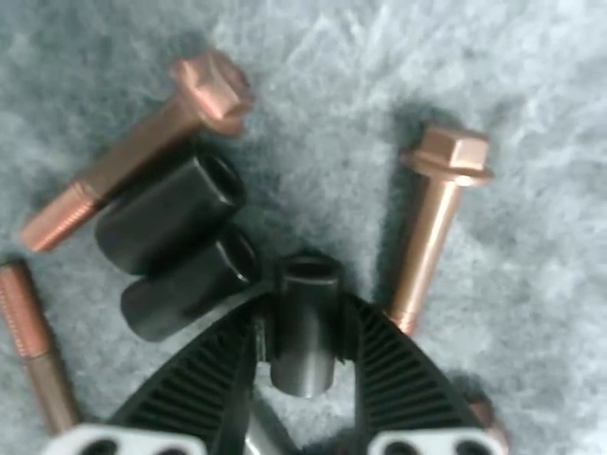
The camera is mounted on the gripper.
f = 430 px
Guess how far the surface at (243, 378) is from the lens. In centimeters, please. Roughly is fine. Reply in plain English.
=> The surface at (243, 378) sits about 10 cm away.
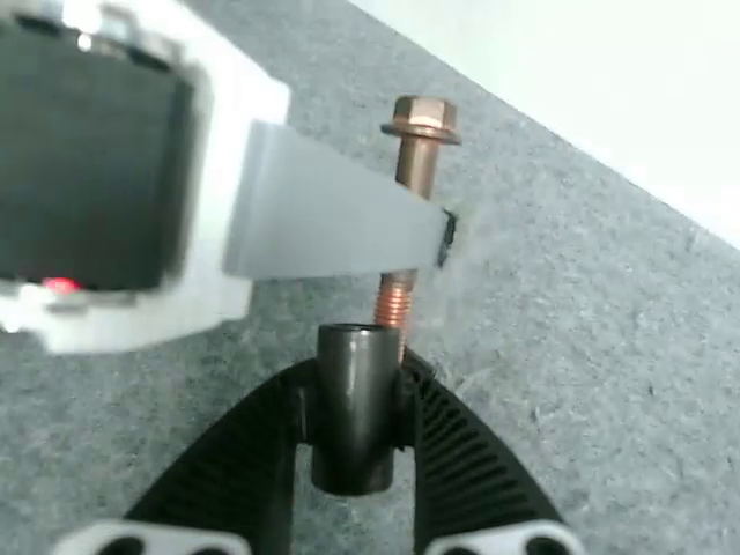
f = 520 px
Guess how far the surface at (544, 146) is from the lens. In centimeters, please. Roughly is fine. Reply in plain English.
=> The surface at (544, 146) sits about 45 cm away.
